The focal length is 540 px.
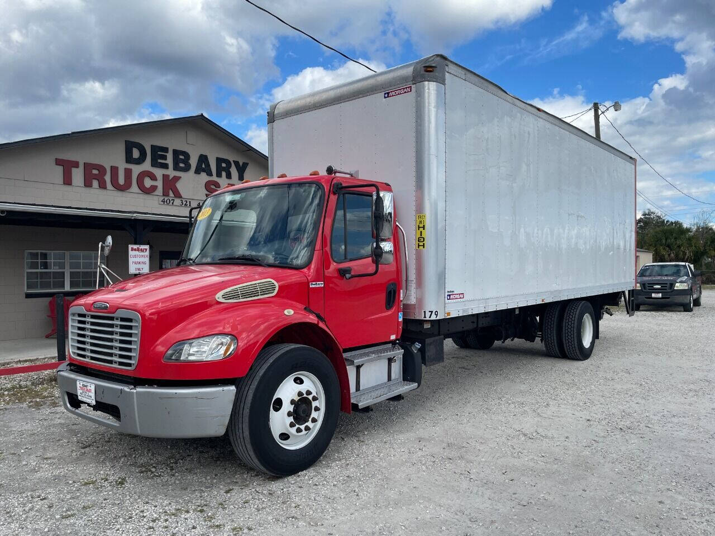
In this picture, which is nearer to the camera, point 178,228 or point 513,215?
point 513,215

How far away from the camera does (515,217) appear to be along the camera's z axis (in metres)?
7.05

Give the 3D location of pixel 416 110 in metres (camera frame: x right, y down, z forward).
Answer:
(0.60, -1.61, 5.51)

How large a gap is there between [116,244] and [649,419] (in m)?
13.5

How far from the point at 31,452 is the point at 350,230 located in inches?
140

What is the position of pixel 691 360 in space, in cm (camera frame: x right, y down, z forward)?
(578, 161, 932)

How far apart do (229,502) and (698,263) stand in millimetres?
45999

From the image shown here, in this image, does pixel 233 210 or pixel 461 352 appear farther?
pixel 461 352

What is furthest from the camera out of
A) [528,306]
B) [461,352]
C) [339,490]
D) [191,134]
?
[191,134]

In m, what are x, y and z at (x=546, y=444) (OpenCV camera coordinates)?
(1.77, 1.66, 5.07)

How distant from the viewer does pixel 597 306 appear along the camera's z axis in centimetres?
1042

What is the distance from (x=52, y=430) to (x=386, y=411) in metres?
3.54

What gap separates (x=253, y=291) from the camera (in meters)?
4.25

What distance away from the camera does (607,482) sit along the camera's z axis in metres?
4.21

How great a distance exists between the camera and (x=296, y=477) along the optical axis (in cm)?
429

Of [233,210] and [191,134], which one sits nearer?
[233,210]

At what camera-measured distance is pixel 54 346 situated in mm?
11820

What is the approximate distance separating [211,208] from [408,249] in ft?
6.81

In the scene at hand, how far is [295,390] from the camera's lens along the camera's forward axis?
4.28 m

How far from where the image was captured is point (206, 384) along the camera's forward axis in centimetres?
389

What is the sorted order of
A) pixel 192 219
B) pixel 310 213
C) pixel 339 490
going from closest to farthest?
pixel 339 490, pixel 310 213, pixel 192 219

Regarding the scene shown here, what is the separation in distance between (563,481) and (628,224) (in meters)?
8.29

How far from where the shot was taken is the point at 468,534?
134 inches
